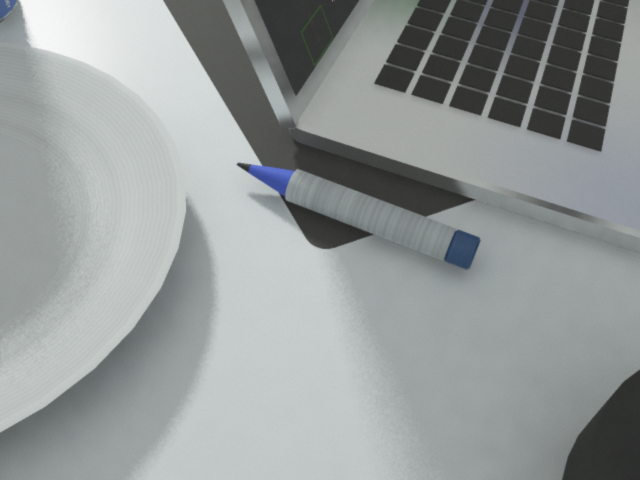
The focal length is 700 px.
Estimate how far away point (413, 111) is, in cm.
33.3
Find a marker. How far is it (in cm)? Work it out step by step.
Location: (370, 214)
Edge pixels: (237, 162), (474, 254)
Apparent span = sqrt((474 - 237)**2 + (254 - 162)**2) = 254 px
Real span ~ 10.9 cm
Depth = focal length * real span / apparent span = 700 * 10.9 / 254 = 30.0 cm
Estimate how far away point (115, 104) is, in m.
0.315
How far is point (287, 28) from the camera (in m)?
0.313
